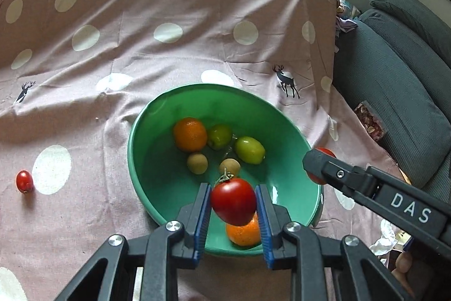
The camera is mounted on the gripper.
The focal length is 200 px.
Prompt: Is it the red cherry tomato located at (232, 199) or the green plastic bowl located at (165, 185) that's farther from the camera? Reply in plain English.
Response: the green plastic bowl

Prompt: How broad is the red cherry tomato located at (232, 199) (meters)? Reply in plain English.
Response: About 0.026 m, judging by the image.

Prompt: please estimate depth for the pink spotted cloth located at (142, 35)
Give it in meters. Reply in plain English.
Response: The camera is 0.356 m from the pink spotted cloth located at (142, 35).

